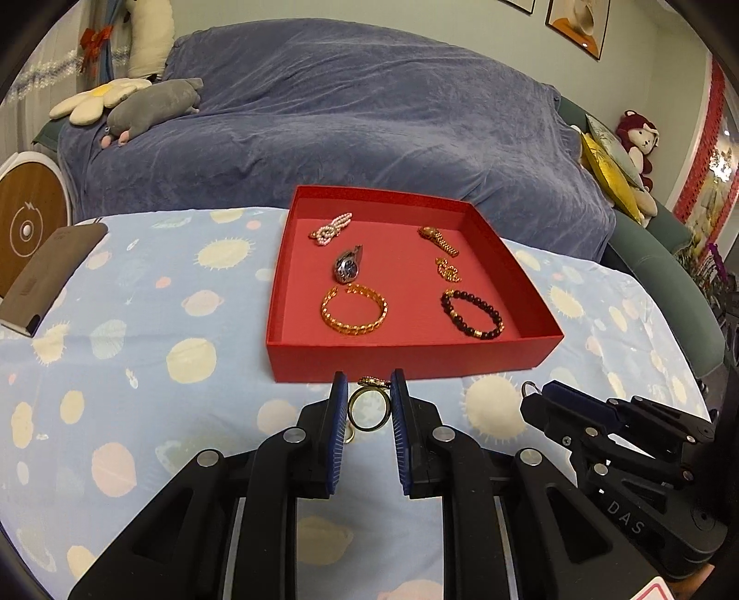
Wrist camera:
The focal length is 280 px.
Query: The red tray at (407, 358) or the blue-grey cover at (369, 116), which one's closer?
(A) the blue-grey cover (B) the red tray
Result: B
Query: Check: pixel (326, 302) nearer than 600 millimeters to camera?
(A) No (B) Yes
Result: B
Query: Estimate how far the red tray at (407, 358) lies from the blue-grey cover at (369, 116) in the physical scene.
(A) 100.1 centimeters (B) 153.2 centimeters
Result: A
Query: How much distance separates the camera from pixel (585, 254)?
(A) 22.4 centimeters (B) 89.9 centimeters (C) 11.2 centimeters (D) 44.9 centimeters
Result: B
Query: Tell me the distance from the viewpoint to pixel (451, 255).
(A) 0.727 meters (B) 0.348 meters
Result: B
